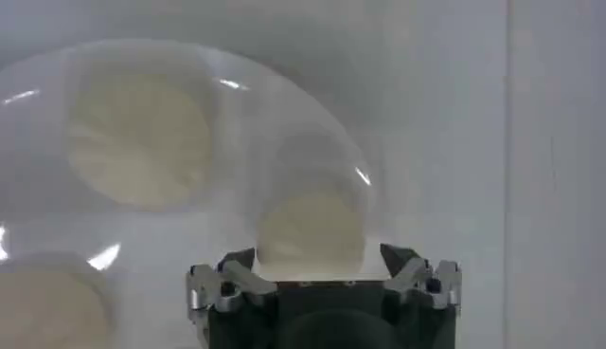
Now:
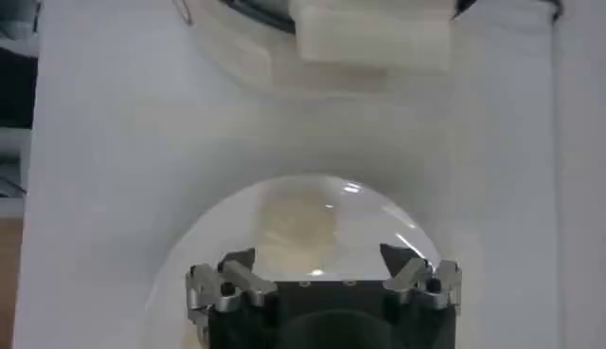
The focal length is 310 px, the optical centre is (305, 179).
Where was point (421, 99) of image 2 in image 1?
out of view
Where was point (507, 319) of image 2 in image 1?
[448, 250]
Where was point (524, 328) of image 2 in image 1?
[465, 259]
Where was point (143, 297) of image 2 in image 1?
out of view
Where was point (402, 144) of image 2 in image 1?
[316, 17]
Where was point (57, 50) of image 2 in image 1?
out of view
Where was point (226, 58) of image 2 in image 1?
out of view
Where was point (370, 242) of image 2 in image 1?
[269, 155]
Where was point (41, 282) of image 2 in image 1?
out of view
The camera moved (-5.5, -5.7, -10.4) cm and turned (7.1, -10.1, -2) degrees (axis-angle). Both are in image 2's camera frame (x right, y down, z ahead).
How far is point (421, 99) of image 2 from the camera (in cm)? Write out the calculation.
In image 1: out of view, so can't triangulate
Estimated depth ≈ 36.5 cm
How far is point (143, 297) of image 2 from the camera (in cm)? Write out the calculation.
In image 1: out of view, so can't triangulate
Estimated depth ≈ 30.1 cm
